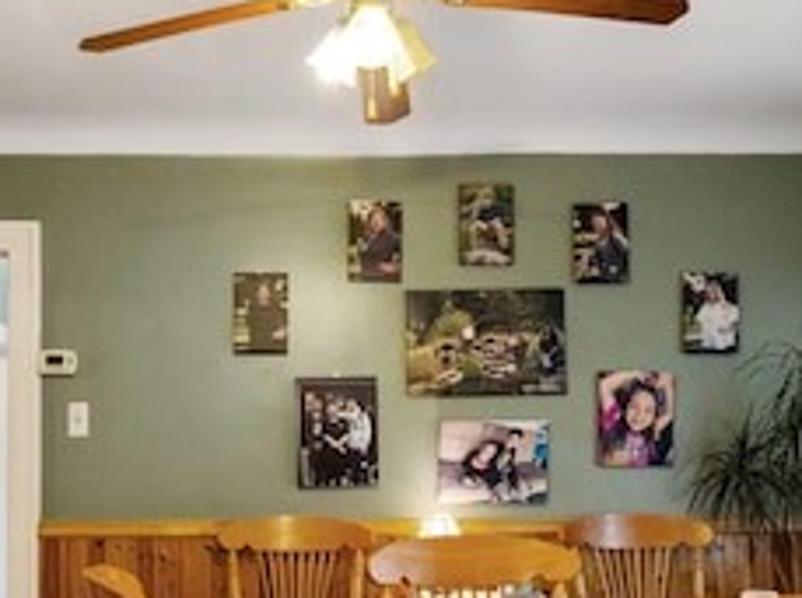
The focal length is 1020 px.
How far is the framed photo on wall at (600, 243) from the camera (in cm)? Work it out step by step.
Endpoints: (600, 201), (600, 285)
True span ≈ 31.0 cm
Apparent span = 285 − 201 = 84 px
Depth = focal length × true span / apparent span = 1020 × 31.0 / 84 = 376.4 cm
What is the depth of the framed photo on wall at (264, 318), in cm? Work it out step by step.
Endpoints: (260, 272), (260, 355)
True span ≈ 30.5 cm
Apparent span = 355 − 272 = 83 px
Depth = focal length × true span / apparent span = 1020 × 30.5 / 83 = 374.8 cm
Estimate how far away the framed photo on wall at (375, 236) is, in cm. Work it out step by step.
Endpoints: (375, 198), (375, 284)
True span ≈ 31.3 cm
Apparent span = 284 − 198 = 86 px
Depth = focal length × true span / apparent span = 1020 × 31.3 / 86 = 371.2 cm
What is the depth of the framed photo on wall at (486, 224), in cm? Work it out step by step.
Endpoints: (486, 181), (486, 268)
True span ≈ 31.6 cm
Apparent span = 268 − 181 = 87 px
Depth = focal length × true span / apparent span = 1020 × 31.6 / 87 = 370.5 cm
